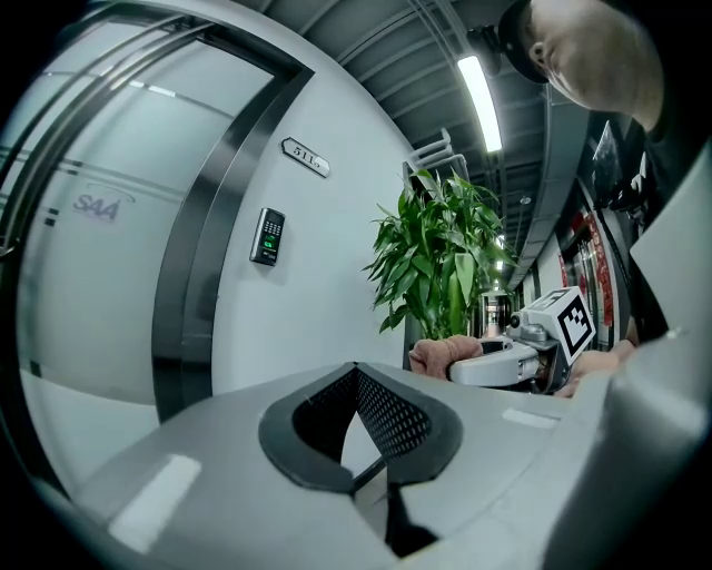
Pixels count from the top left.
the keypad at [265, 237] z distance from camera - 48.7 cm
viewer distance to the spot at pixel [306, 164] - 65.2 cm
the spot at pixel [483, 229] range from camera - 53.5 cm
true distance the keypad at [265, 237] to the spot at pixel [270, 252] - 5.0 cm
measured depth of the spot at pixel [491, 225] - 51.0 cm
the spot at pixel [409, 293] compared to the spot at pixel [428, 136], nearer - the spot at pixel [409, 293]
the spot at pixel [270, 252] camera distance - 49.9 cm
distance between the spot at pixel [409, 293] and the spot at pixel [491, 225] - 43.3 cm
